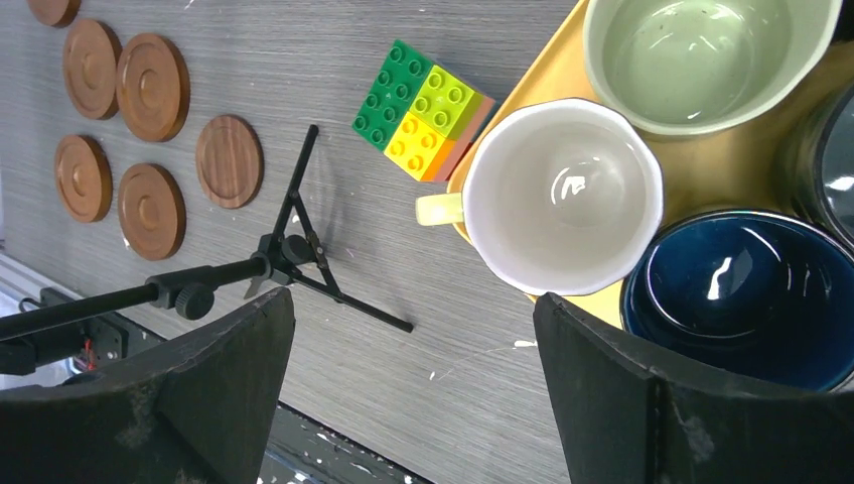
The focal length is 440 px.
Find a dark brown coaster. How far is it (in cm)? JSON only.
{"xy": [230, 160], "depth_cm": 42.2}
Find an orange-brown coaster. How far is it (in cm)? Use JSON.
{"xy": [152, 78], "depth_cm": 45.6}
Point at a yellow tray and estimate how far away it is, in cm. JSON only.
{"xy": [716, 166], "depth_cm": 24.8}
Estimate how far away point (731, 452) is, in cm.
5.6
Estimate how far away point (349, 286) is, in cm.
38.4
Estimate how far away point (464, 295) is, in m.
0.335
